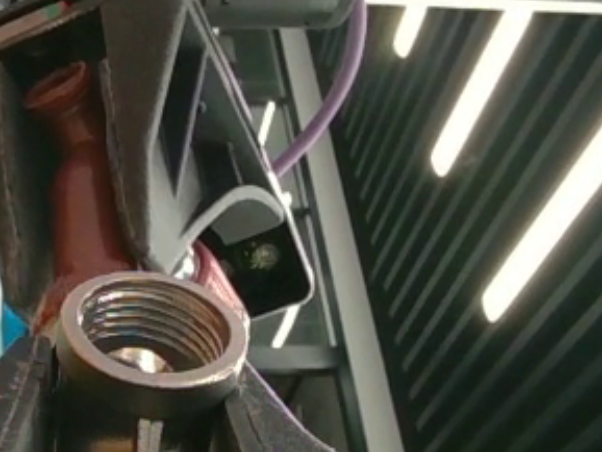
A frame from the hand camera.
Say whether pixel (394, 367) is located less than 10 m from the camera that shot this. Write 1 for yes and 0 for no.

1

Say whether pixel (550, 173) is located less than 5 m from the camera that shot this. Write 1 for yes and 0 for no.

1

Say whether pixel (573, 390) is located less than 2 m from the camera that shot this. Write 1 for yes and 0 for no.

0

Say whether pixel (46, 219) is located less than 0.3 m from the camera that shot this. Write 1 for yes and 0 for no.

1

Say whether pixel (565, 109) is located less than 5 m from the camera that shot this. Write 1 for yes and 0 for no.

1

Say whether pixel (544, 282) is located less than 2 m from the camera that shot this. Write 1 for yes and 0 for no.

0

